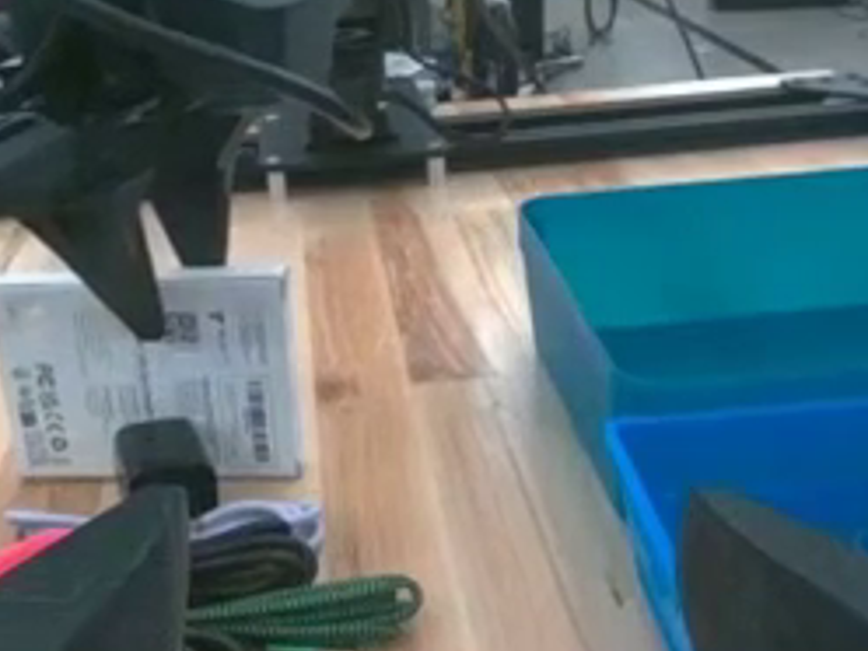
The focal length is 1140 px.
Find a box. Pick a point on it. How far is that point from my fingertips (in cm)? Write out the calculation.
Where the fingertips would meet: pixel (444, 528), depth ≈ 10.9 cm
Box: pixel (89, 379), depth ≈ 44.5 cm
Forward = object depth - fingertip depth = 44.5 - 10.9 = 33.6 cm
Right of the fingertips ≈ -10.6 cm
Down from the fingertips ≈ -0.1 cm
Straight-line distance = √(forward² + right² + down²) = √(33.6² + (-10.6)² + (-0.1)²) = 35.2 cm
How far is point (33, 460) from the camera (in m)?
0.47
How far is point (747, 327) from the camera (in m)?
0.54
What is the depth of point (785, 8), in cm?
406.6
